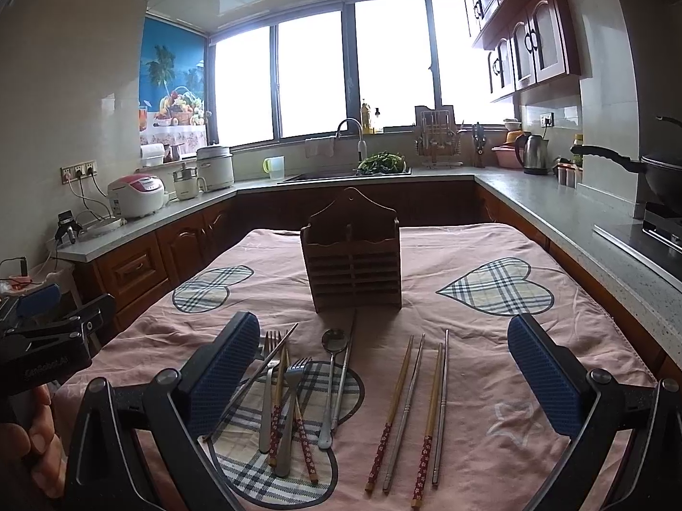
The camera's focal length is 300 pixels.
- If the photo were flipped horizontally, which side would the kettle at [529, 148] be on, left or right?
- left
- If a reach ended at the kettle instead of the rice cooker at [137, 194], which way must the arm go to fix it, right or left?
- left
